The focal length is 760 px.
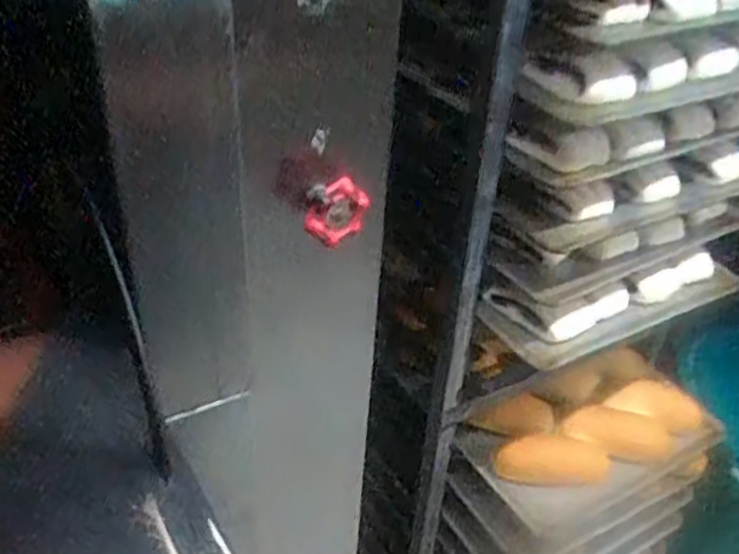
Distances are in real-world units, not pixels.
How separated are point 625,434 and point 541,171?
1.305 feet

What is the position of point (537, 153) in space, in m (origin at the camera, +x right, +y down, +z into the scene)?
(0.159, -0.116, 0.719)

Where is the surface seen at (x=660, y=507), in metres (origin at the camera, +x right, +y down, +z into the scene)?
(0.383, 0.303, 1.002)

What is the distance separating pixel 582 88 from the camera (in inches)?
25.95

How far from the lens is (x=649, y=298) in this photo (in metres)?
0.860

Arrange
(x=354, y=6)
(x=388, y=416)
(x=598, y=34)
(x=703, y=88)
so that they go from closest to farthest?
(x=354, y=6) < (x=598, y=34) < (x=703, y=88) < (x=388, y=416)

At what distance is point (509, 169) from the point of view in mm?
678

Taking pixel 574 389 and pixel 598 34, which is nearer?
pixel 598 34

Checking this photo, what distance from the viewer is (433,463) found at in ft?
3.068

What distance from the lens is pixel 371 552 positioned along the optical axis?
110.6cm

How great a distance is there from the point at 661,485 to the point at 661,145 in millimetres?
471

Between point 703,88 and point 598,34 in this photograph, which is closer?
point 598,34

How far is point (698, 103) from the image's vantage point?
0.767 meters

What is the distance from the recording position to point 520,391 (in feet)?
3.132

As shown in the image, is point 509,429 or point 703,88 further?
point 509,429

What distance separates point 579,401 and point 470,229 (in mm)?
380

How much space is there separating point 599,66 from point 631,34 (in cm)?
4.5

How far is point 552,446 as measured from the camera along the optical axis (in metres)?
0.909

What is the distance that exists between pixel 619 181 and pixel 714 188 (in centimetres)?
16.7

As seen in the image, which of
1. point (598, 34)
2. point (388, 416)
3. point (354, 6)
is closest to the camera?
point (354, 6)

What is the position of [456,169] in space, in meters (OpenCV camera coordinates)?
(0.077, -0.095, 0.676)

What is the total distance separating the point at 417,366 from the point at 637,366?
324 millimetres

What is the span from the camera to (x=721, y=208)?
858mm
